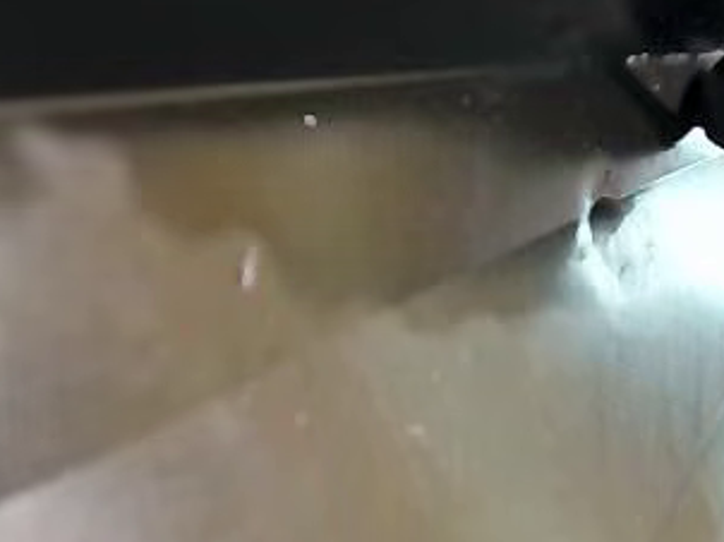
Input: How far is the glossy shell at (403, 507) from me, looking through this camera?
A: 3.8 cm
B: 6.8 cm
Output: B
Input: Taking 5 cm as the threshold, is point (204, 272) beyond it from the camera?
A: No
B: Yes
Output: B
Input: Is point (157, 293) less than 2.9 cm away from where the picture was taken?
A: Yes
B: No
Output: B
